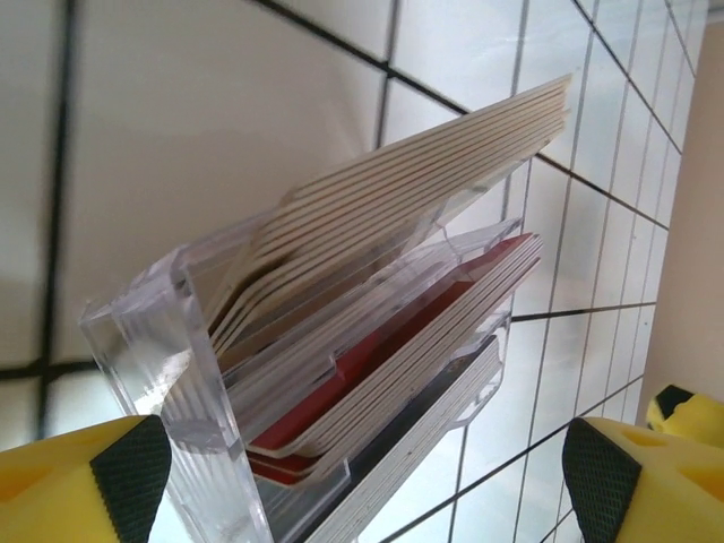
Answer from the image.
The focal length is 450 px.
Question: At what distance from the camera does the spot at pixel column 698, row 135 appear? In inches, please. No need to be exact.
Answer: Around 24 in.

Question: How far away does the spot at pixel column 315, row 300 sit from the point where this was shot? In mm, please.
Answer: Somewhere near 135 mm.

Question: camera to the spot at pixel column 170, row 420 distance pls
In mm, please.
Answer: Roughly 99 mm.

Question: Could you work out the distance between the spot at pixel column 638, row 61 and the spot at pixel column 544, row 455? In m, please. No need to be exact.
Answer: Just about 0.35 m.

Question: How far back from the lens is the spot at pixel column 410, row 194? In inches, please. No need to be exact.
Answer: Roughly 4 in.

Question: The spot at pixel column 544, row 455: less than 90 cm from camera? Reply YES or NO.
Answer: YES.

